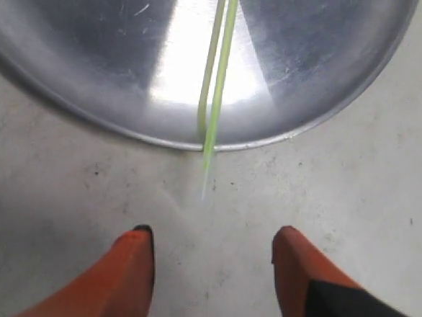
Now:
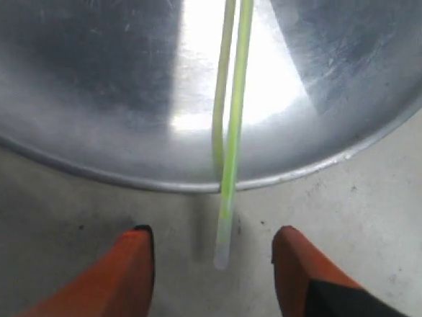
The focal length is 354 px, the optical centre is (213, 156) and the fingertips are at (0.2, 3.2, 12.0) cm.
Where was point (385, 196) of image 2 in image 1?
[323, 172]
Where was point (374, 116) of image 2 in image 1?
[316, 109]
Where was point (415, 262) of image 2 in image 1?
[346, 226]
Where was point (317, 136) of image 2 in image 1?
[274, 119]
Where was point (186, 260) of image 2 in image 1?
[172, 205]
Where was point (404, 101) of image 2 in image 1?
[337, 100]
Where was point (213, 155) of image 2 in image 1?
[198, 124]
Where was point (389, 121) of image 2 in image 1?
[326, 112]
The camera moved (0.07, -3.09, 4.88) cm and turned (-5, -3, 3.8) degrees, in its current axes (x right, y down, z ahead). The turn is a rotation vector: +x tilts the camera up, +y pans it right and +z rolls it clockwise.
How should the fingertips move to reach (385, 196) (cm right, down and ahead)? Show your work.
In image 1: (323, 172)
Lens distortion: small
Without the rotation = (323, 172) rotated by (5, 3, -3.8) degrees = (344, 133)
Shift in y = 133 - 196 = -63 px
Pixels from centre = 133 - 156 = -23 px
Depth = (focal length * move down - pixels from centre * move ahead) / shift = (354 * (-3.09) - (-23) * 4.88) / (-63) = (-1093.86 - (-112.24)) / (-63) = -981.62 / (-63) = 15.6 cm
Right of the camera = (x - centre x) * depth / focal length = (385 - 213) * 15.6 / 354 = 7.6 cm
Down from the camera = (y - centre y) * depth / focal length = (196 - 156) * 15.6 / 354 = 1.8 cm
From the fingertips = (right, down, depth) - fingertips = (7.6, 1.8, 15.6) - (0.2, 3.2, 12.0) = (7.4, -1.4, 3.6) cm
Would closing now pinch that exact spot? no
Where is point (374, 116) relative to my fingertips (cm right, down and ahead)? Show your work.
In image 1: (316, 109)
Lens distortion: small
Without the rotation = (316, 109) rotated by (5, 3, -3.8) degrees = (334, 68)
Shift in y = 68 - 116 = -48 px
Pixels from centre = 68 - 156 = -88 px
Depth = (focal length * move down - pixels from centre * move ahead) / shift = (354 * (-3.09) - (-88) * 4.88) / (-48) = (-1093.86 - (-429.44)) / (-48) = -664.42 / (-48) = 13.8 cm
Right of the camera = (x - centre x) * depth / focal length = (374 - 213) * 13.8 / 354 = 6.3 cm
Down from the camera = (y - centre y) * depth / focal length = (116 - 156) * 13.8 / 354 = -1.6 cm
From the fingertips = (right, down, depth) - fingertips = (6.3, -1.6, 13.8) - (0.2, 3.2, 12.0) = (6.1, -4.8, 1.8) cm
Would closing now pinch that exact spot? no
